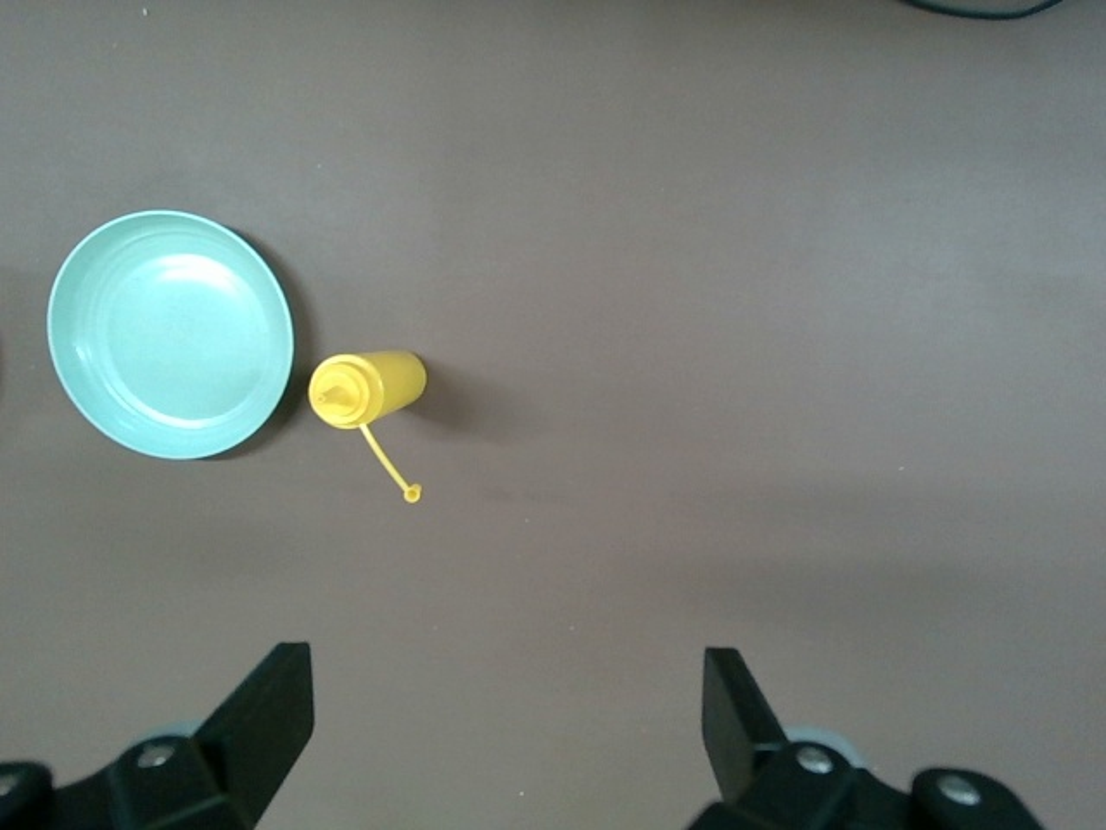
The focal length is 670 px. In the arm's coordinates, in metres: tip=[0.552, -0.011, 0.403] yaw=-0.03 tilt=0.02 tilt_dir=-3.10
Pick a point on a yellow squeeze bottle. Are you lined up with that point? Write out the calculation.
Yellow squeeze bottle: pixel (355, 389)
Where the gripper would land: (549, 432)
Gap right in the picture: about -0.117 m
Gap up in the picture: about 0.049 m
Picture right, in the arm's axes = (cos(yaw), sin(yaw)) = (cos(-0.03), sin(-0.03)) = (1.000, -0.030)
Picture up, in the arm's axes = (-sin(yaw), cos(yaw)) = (0.030, 1.000)
Move = gap right * picture right + gap up * picture up = -0.117 * (1.000, -0.030) + 0.049 * (0.030, 1.000) = (-0.116, 0.053) m
New position = tip + move = (0.552, -0.011) + (-0.116, 0.053) = (0.436, 0.042) m
Distance to move = sqrt((-0.116)^2 + 0.053^2) = 0.128 m
Lined up (within 0.02 m)? 0.128 >= 0.02, so no
